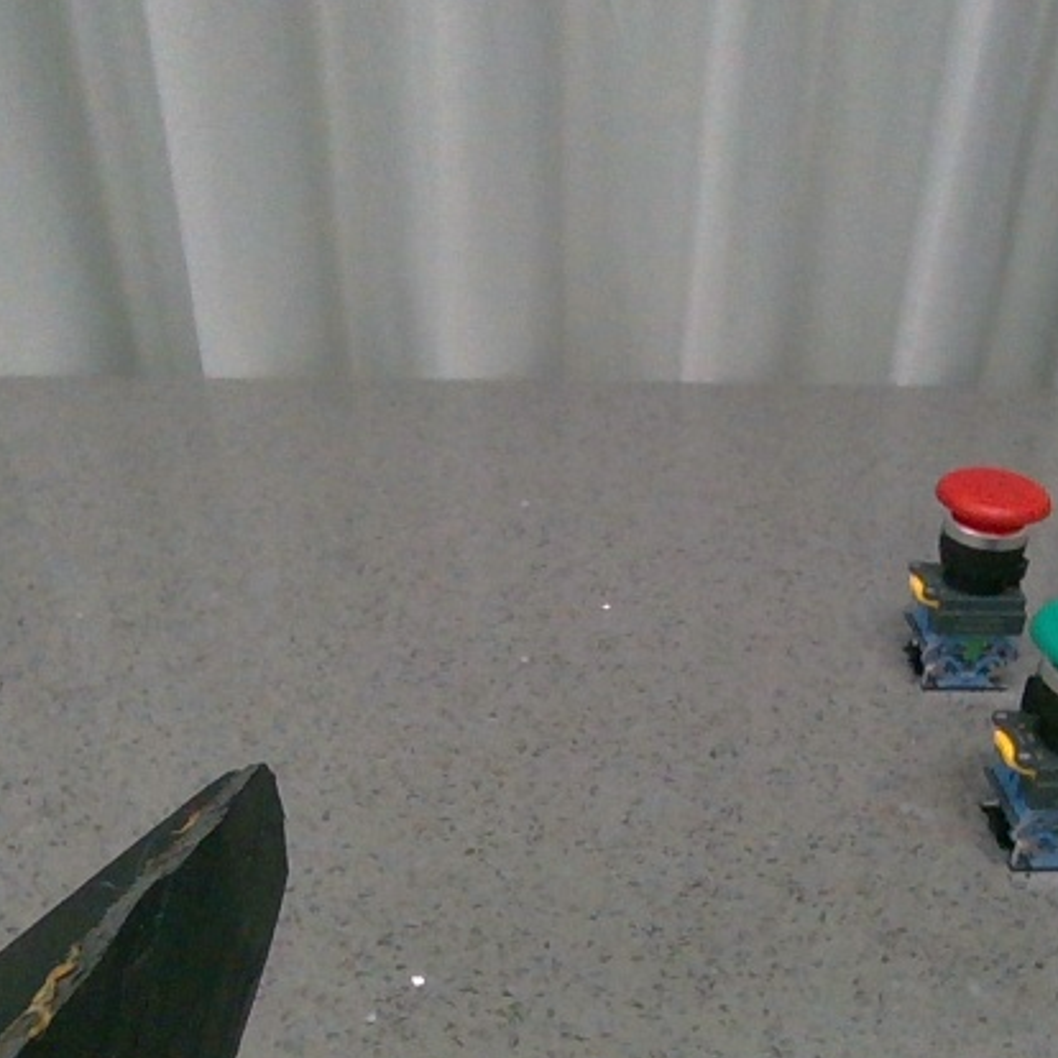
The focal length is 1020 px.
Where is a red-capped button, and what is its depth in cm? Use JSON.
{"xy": [990, 502], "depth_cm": 34.4}
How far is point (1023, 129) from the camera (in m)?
0.615
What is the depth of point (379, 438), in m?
0.595
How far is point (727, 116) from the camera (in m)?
0.595
